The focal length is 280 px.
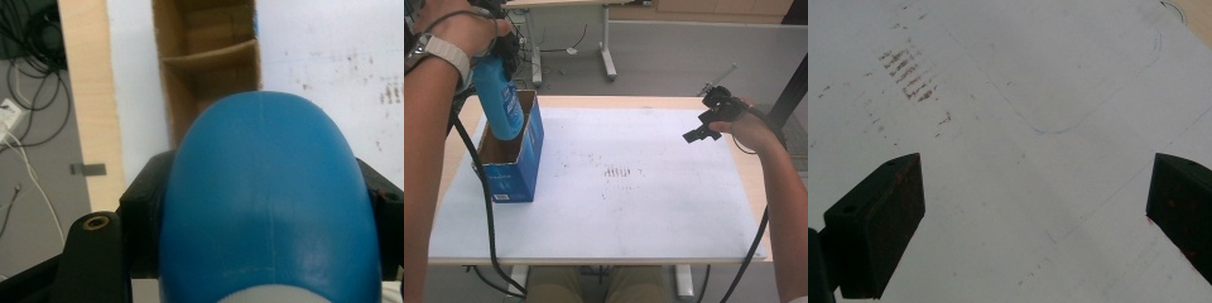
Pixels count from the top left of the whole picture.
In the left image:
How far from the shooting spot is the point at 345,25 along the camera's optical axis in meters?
0.382

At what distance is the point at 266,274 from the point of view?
57 mm

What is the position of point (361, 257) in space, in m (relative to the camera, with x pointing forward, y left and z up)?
(0.061, -0.038, -0.025)

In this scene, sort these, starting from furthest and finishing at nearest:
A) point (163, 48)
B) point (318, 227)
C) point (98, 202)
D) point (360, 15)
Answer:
point (98, 202) > point (360, 15) > point (163, 48) > point (318, 227)

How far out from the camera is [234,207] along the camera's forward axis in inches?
2.54

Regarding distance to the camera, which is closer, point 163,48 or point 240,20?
point 163,48

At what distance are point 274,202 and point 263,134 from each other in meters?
0.020

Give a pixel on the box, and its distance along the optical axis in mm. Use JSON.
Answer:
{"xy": [211, 57], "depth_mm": 281}

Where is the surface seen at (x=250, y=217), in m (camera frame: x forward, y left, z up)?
(0.063, -0.011, -0.015)

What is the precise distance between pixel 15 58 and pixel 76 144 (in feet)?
1.383

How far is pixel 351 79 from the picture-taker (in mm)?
390

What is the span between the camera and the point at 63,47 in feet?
3.691

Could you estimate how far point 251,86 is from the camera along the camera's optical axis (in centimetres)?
41.2

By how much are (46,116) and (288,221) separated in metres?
1.348

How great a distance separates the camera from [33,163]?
49.67 inches

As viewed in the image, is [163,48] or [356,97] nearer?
[163,48]

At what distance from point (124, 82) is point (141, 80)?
0.103ft

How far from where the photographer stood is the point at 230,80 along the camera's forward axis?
16.41 inches
